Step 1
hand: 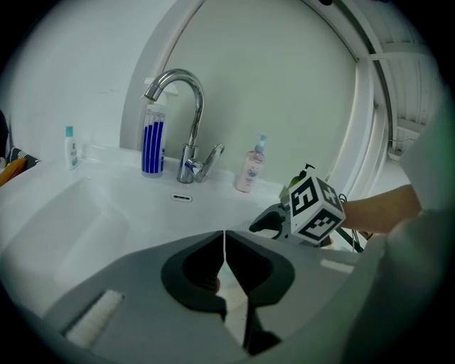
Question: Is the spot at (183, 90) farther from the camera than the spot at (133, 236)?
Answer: yes

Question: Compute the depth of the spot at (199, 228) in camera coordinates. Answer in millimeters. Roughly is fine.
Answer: around 268 mm

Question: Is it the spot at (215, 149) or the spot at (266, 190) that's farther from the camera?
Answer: the spot at (266, 190)

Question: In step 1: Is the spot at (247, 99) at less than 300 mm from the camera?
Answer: no

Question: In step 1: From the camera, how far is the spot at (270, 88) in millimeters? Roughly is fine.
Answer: around 410 mm

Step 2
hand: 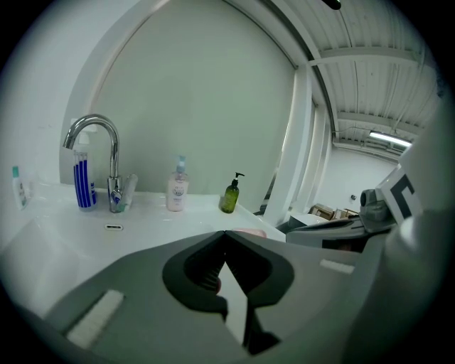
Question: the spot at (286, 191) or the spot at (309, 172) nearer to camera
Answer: the spot at (286, 191)

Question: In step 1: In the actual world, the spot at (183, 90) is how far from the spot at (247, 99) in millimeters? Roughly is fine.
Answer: around 282 mm

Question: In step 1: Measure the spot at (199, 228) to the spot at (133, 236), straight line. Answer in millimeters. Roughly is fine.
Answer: around 166 mm

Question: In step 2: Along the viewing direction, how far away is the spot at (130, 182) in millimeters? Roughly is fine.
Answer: around 206 mm

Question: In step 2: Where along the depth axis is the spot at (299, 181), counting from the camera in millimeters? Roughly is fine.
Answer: around 1687 mm

